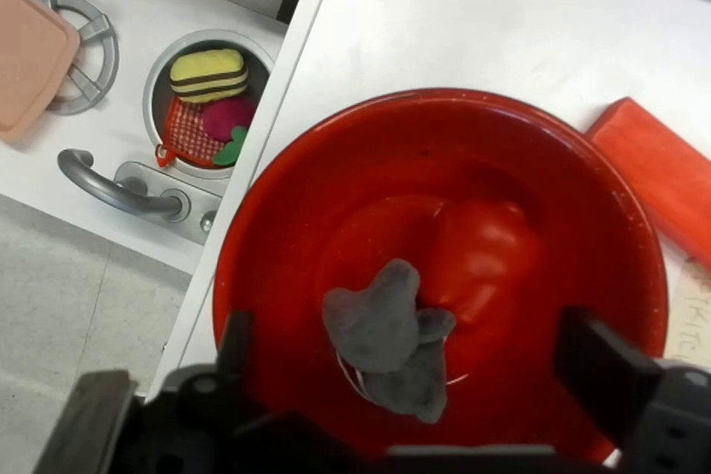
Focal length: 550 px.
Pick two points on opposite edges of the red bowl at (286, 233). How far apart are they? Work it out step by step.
Physical span ≈ 15.2 cm
Opposite edges: (220, 262), (664, 281)
Apparent span = √((664 - 220)² + (281 - 262)²) = 444 px
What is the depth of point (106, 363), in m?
1.182
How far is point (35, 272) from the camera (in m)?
1.169
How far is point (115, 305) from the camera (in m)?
1.163
